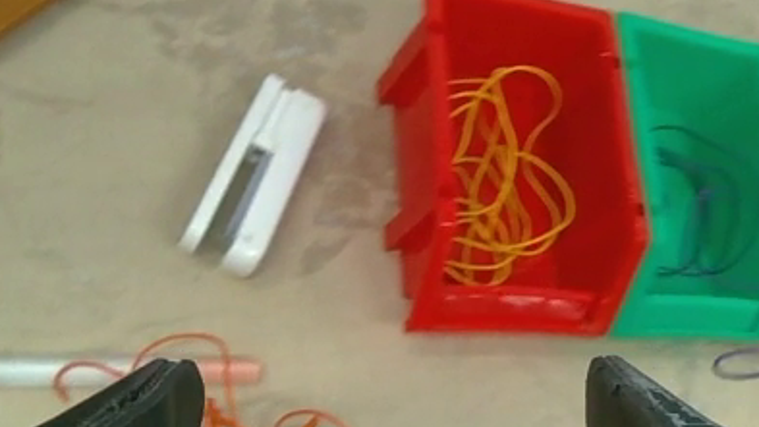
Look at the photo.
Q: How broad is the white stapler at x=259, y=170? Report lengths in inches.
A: Roughly 1.4 inches
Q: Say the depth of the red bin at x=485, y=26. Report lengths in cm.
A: Roughly 45.7 centimetres
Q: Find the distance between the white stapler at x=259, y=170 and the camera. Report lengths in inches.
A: Roughly 16.3 inches
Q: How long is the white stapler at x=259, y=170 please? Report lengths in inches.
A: Roughly 3.7 inches
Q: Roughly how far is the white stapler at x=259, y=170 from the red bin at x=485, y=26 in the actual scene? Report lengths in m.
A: Roughly 0.148 metres
